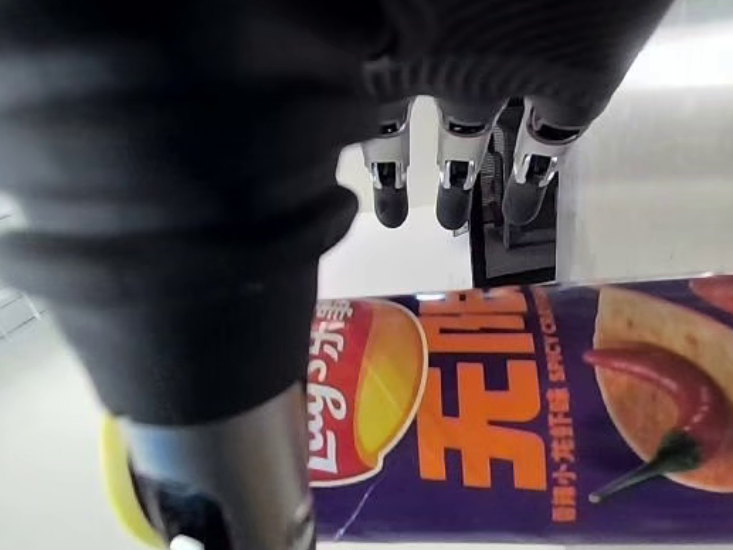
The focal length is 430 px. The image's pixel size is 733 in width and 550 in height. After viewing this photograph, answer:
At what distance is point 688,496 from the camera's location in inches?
3.47

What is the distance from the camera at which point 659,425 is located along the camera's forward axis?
0.091 meters

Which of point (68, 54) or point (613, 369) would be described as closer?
point (68, 54)

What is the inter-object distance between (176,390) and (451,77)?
0.217 feet

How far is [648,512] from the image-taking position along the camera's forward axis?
0.089m

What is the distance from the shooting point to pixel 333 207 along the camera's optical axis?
0.203ft

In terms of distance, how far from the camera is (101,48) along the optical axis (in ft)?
0.145

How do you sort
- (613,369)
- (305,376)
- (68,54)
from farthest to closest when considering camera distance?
1. (613,369)
2. (305,376)
3. (68,54)

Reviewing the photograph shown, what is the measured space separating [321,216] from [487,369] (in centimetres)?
6.4

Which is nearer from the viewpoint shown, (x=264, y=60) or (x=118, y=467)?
(x=264, y=60)

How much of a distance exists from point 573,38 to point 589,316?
64 mm

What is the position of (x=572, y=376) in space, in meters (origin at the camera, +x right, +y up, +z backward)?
(0.049, -0.024, -0.099)

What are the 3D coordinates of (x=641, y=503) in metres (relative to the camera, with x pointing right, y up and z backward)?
(0.062, -0.051, -0.090)

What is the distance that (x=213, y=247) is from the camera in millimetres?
54

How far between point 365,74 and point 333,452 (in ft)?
0.273

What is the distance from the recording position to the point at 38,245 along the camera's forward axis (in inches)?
2.13

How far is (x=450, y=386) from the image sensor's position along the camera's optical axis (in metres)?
0.103

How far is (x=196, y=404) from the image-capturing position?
0.203ft

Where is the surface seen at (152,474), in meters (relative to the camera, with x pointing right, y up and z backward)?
(-0.033, -0.031, -0.066)

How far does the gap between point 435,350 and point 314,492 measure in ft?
0.152

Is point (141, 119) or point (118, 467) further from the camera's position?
point (118, 467)

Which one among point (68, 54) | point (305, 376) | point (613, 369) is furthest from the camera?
point (613, 369)

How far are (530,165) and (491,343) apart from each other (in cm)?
7.9
